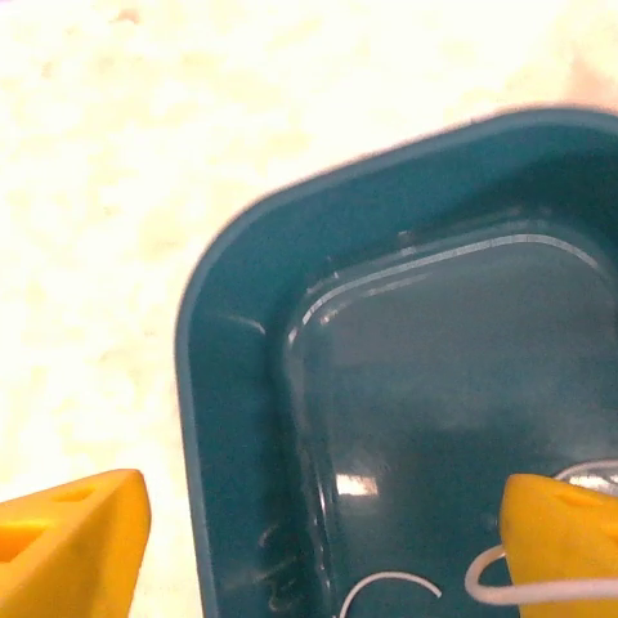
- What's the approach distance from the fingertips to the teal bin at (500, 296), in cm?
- 11.0 centimetres
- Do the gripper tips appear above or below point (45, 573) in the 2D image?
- above
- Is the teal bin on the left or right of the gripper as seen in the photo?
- right
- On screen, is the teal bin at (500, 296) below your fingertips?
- no
